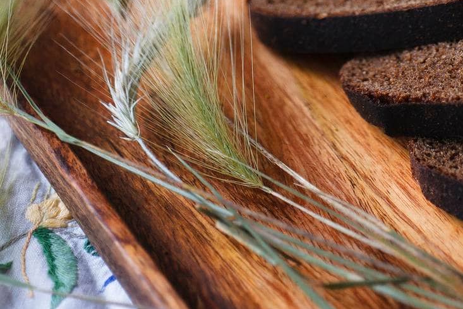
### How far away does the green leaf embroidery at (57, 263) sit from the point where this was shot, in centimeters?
48.2 centimeters

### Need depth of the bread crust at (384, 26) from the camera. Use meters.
0.521 meters

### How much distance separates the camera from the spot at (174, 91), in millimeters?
506 millimeters

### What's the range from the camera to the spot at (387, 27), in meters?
0.520 meters

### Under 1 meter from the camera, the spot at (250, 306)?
yes

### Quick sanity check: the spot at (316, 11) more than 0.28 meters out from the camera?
yes

